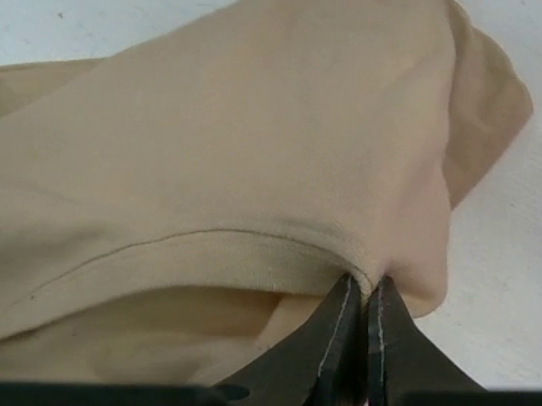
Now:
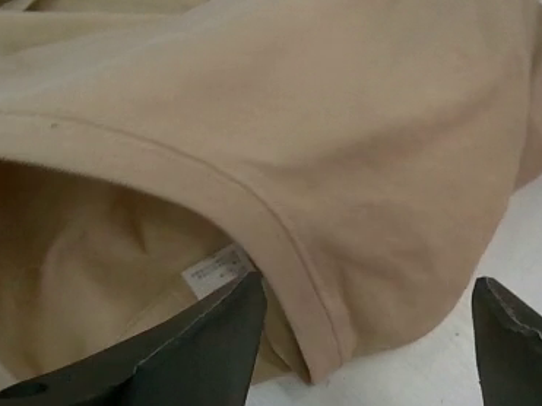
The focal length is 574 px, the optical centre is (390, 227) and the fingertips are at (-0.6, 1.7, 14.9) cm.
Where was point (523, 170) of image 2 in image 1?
[465, 171]
